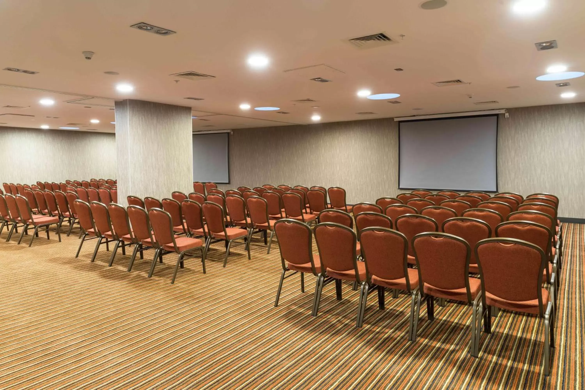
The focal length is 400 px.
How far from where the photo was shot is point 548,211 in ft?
19.7

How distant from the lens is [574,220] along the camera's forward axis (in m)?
11.5

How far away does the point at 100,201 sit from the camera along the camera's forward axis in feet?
34.3

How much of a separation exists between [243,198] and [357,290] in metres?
3.80

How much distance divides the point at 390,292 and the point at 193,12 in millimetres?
3931

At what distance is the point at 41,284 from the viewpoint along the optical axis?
5.59 m

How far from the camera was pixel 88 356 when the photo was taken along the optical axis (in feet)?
11.5

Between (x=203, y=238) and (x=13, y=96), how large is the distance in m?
5.47

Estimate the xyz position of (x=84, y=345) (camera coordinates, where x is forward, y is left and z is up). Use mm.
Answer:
(3713, 1921, -1393)

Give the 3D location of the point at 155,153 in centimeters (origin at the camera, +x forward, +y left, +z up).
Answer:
(1008, 344, 103)

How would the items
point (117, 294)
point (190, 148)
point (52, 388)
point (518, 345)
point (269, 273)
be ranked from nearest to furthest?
point (52, 388), point (518, 345), point (117, 294), point (269, 273), point (190, 148)

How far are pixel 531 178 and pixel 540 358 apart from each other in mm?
10376

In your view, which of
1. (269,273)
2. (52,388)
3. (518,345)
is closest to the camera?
(52,388)

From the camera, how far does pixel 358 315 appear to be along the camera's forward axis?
4062mm

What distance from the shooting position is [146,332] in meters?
4.00

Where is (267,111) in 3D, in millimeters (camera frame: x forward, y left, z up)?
(12258, 758, 2548)

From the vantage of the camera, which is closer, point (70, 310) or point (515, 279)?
point (515, 279)

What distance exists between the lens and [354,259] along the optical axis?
402cm

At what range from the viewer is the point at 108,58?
5723mm

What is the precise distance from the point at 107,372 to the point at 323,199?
675cm

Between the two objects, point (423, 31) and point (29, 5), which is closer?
point (29, 5)

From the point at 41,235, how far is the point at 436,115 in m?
11.9

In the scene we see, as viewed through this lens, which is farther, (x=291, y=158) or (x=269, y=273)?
(x=291, y=158)
